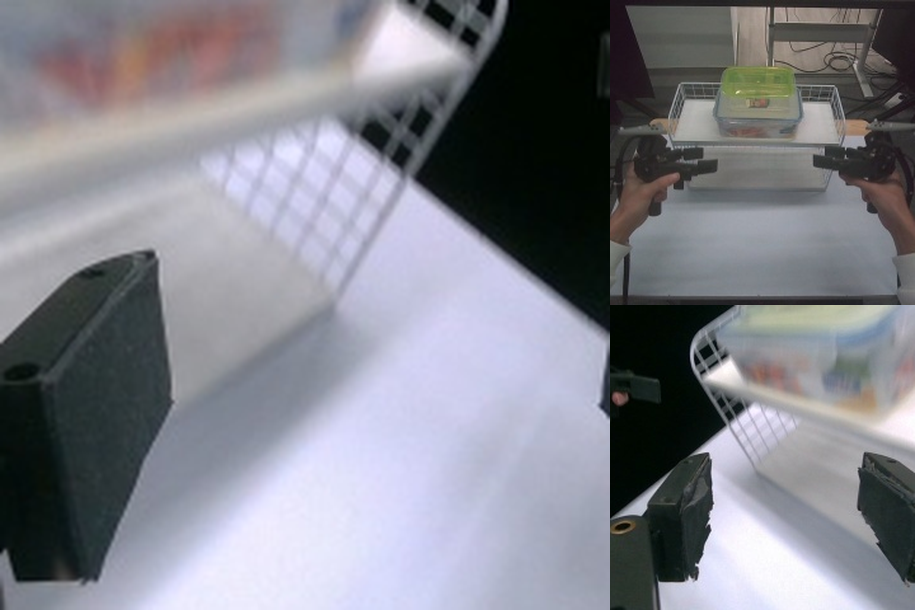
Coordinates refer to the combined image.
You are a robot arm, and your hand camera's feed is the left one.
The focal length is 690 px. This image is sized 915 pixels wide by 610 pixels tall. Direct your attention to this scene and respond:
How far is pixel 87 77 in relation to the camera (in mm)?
179

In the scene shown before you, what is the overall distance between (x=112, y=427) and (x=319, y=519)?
30.5 cm

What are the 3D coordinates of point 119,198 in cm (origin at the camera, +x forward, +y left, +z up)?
(46.9, 12.3, 7.1)

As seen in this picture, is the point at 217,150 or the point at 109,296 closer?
the point at 109,296

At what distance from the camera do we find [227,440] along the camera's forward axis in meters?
0.388

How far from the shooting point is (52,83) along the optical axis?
0.172 m

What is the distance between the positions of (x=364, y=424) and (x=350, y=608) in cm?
11.9

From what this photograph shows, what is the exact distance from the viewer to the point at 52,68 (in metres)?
0.168

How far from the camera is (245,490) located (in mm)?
371

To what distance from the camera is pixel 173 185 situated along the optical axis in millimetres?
500

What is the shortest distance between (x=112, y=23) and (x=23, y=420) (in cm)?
12.8

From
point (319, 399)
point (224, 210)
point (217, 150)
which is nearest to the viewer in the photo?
point (217, 150)

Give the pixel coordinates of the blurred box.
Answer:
(99, 33)

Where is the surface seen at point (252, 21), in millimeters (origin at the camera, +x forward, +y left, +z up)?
(210, 15, 86)

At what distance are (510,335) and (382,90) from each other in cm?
31.5

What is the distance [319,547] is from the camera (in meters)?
0.363

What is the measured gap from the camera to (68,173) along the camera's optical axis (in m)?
0.186

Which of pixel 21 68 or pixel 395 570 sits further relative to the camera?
pixel 395 570
